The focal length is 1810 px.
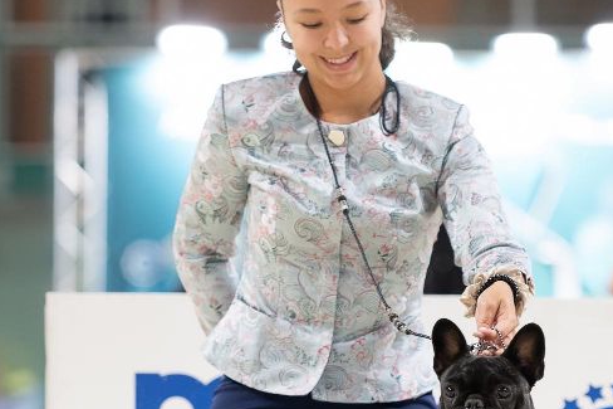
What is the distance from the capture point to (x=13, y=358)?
18697 millimetres

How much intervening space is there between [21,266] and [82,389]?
13915 millimetres

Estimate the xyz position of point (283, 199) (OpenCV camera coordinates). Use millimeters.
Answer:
(-51, -11, 3978)

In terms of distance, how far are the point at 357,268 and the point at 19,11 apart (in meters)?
14.7

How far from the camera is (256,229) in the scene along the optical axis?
13.3 ft

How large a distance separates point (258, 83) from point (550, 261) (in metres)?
8.19

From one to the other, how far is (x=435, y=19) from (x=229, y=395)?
1333cm

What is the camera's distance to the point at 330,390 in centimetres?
410

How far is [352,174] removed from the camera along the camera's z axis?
4.00 meters

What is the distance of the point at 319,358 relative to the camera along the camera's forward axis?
13.2 ft

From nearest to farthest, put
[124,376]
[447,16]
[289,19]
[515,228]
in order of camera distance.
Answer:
1. [289,19]
2. [124,376]
3. [515,228]
4. [447,16]

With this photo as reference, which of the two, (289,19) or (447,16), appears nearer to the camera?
(289,19)

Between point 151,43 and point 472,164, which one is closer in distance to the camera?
point 472,164

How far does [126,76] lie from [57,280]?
158cm

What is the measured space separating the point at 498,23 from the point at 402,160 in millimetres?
13993

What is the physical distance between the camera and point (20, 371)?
61.0 ft

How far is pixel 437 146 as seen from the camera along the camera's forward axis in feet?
13.2

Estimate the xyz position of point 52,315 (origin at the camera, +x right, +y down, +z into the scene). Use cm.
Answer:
(-75, 33, 536)

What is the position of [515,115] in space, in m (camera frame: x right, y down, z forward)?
(1.45, -0.62, 12.51)

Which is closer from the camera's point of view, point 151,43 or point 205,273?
point 205,273

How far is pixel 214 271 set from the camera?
13.9 ft

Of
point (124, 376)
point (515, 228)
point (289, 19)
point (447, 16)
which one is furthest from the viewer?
point (447, 16)

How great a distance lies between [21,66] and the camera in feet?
59.4
